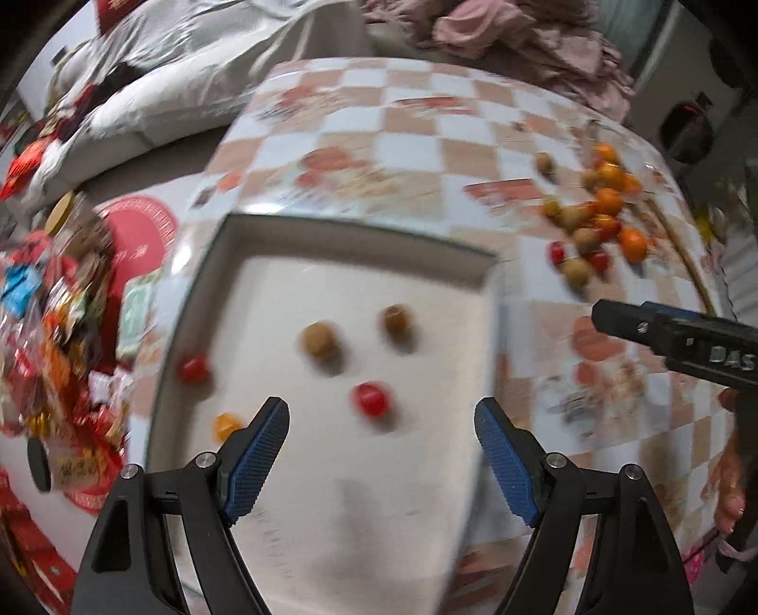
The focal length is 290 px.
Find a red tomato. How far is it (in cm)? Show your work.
Location: (372, 399)
Opposite edges: (360, 412), (386, 387)
Size in the image = √((386 - 360)² + (412 - 387)²) = 36 px
Real size ≈ 2.2 cm
Depth = focal length · real size / size in the image = 290 · 2.2 / 36 = 17.7 cm
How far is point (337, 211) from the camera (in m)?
0.24
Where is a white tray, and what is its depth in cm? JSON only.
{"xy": [294, 473], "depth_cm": 16.6}
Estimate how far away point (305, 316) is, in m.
0.20
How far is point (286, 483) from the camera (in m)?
0.16
